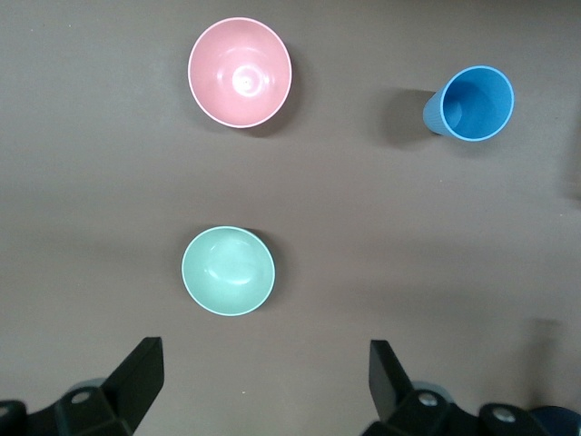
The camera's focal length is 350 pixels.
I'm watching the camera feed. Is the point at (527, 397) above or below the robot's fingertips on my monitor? The point at (527, 397) appears below the robot's fingertips in the image.
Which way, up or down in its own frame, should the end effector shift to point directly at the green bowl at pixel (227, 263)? It's down in the gripper's frame.
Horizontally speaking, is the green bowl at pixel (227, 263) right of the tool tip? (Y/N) N
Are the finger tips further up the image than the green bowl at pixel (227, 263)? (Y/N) N.
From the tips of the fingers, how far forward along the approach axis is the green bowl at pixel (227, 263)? Looks like 15.3 inches.
